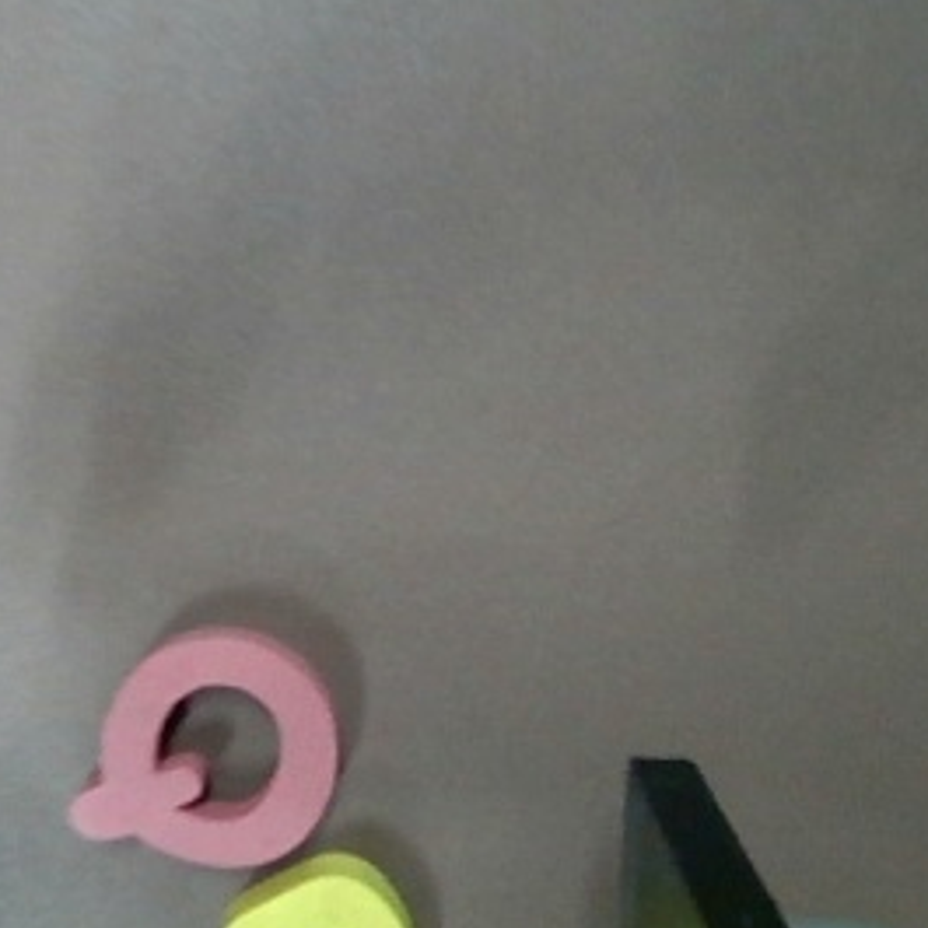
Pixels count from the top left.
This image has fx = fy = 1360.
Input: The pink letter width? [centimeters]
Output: 3.2
